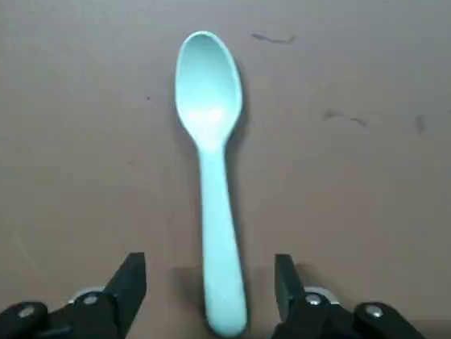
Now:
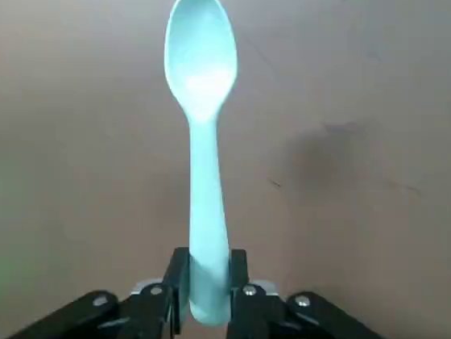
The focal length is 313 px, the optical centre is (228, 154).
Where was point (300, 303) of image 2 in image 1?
on the gripper
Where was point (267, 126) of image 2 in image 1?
[164, 25]
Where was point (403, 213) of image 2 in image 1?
[331, 145]
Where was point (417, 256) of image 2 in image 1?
[344, 201]
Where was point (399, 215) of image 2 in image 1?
[325, 147]
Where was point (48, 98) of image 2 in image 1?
out of view
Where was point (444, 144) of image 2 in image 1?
[383, 55]
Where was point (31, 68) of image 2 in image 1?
out of view
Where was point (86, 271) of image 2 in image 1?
out of view
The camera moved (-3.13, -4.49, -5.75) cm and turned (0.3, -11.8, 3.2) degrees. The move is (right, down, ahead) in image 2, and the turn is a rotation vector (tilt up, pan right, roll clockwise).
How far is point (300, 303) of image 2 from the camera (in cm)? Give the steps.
Match in image 1: it moves with the camera, so can't triangulate
Depth ≈ 10.0 cm
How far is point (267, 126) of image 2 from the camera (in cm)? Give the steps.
Match in image 1: (164, 25)
Lens distortion: small
Without the rotation = (164, 25) rotated by (-0.3, 11.8, -3.2) degrees = (223, 32)
Disparity in y = 32 - 126 = -94 px
Pixels from centre = 32 - 154 = -122 px
Depth = (focal length * move down - pixels from centre * move ahead) / disparity = (313 * (-4.49) - (-122) * (-5.75)) / (-94) = (-1405.37 - 701.5) / (-94) = -2106.87 / (-94) = 22.4 cm
